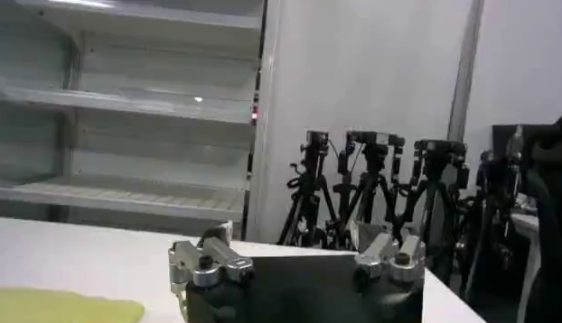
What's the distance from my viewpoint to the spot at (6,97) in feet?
3.6 feet.
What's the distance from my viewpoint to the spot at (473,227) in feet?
4.2 feet.
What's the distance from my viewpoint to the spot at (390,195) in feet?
4.3 feet.
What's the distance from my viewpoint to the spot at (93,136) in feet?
4.7 feet.
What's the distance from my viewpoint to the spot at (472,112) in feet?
5.4 feet.
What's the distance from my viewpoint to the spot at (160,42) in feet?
4.7 feet.
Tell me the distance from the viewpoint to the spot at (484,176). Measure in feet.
4.2 feet.
